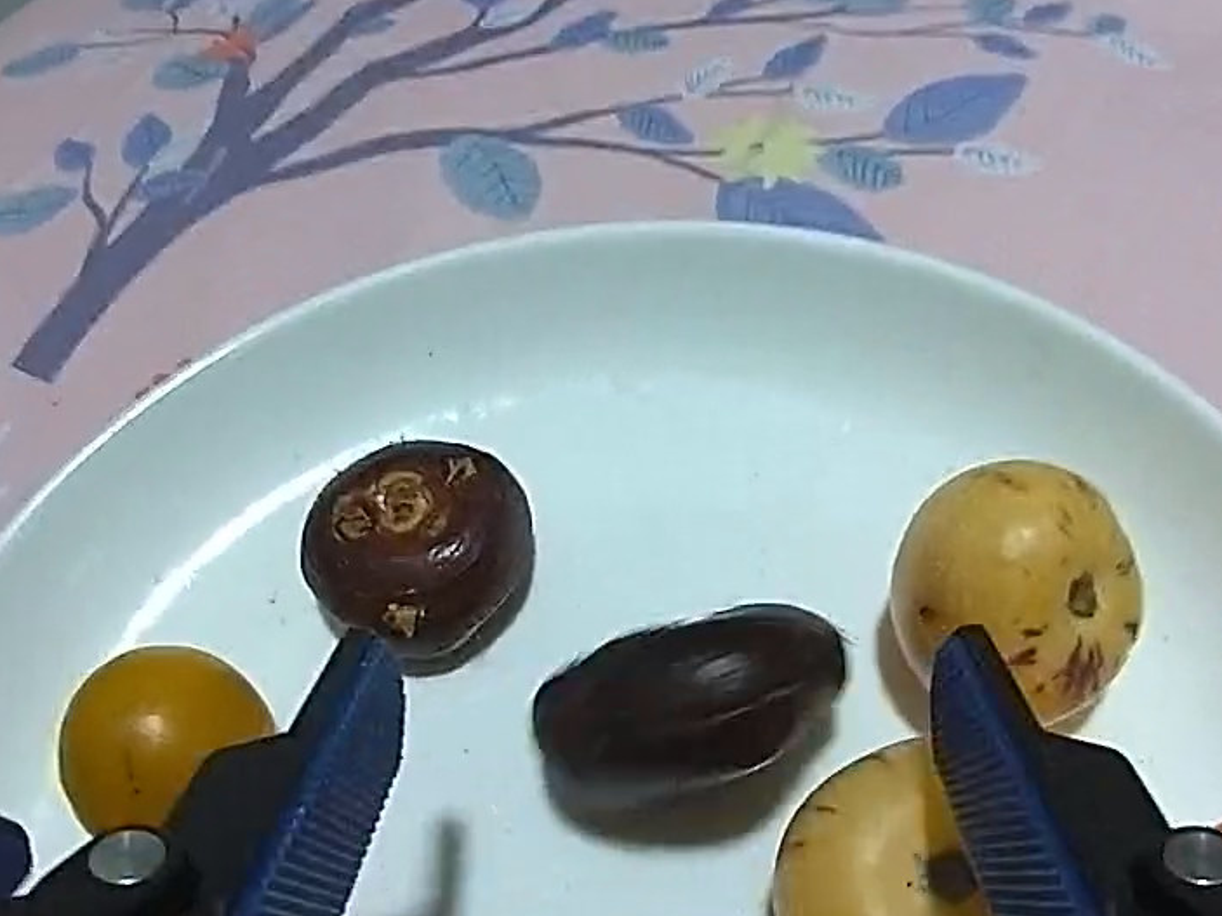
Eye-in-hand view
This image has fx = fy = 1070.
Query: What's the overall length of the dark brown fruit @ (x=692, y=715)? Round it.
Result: 5 cm.
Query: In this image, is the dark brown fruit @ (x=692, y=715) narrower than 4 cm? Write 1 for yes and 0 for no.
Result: 1
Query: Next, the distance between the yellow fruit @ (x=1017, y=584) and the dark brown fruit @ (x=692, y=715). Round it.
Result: 5 cm.
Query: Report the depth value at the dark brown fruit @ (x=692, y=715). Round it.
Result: 14 cm.
